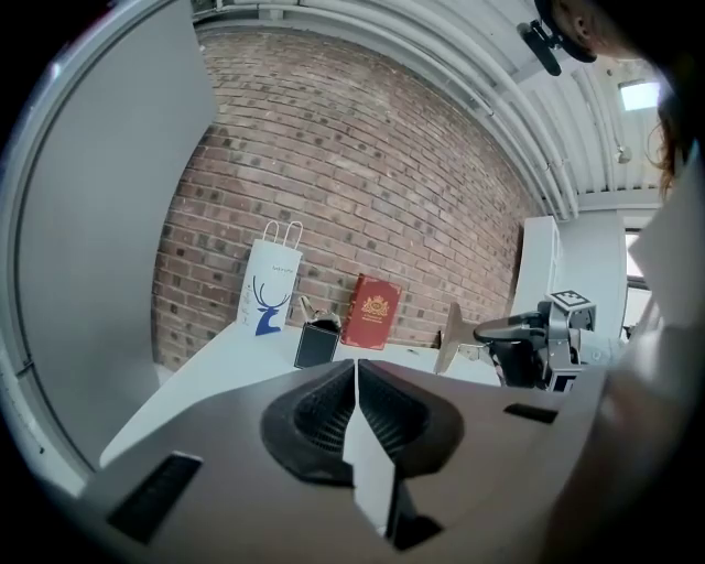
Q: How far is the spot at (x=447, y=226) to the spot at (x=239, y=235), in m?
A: 0.967
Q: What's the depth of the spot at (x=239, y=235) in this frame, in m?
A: 0.527
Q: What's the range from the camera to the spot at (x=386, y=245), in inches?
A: 27.6
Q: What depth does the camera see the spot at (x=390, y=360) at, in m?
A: 0.560
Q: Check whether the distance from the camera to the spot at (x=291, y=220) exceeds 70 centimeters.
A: No.
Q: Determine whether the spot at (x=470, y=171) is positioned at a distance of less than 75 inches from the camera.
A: Yes.
